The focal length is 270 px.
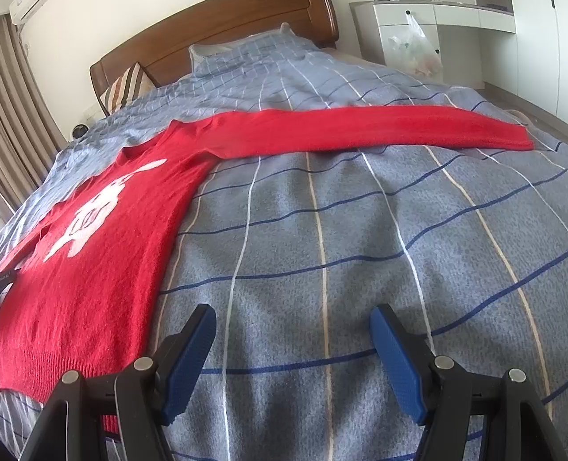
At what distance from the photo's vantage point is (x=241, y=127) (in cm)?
35.1

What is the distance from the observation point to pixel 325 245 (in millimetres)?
154

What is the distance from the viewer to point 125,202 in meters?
0.282

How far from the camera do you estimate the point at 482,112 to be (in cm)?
21.7

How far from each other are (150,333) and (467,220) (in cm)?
19.1

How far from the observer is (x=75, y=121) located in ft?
5.882

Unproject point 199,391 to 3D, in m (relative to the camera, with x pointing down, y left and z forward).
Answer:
(0.078, 0.042, 0.111)

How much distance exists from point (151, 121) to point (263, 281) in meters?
0.917

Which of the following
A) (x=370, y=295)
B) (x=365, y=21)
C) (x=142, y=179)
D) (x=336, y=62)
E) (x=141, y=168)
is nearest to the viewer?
(x=370, y=295)

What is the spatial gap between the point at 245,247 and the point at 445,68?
2.429 metres

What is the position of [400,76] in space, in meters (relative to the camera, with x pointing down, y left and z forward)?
(-0.230, -0.171, 0.331)

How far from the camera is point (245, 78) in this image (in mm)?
883

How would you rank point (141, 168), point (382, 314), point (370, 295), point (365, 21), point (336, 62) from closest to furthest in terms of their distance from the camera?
1. point (382, 314)
2. point (370, 295)
3. point (141, 168)
4. point (336, 62)
5. point (365, 21)

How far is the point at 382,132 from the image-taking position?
0.227m

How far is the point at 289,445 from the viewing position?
91 mm

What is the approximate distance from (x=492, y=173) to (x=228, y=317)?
0.610ft

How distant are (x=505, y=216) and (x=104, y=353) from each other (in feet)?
0.820

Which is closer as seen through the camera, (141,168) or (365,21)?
(141,168)

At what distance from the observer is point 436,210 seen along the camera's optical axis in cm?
14.3

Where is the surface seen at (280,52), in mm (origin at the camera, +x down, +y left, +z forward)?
(-811, 20, 1051)

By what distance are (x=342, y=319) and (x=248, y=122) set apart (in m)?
0.321

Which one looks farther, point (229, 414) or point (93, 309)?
point (93, 309)
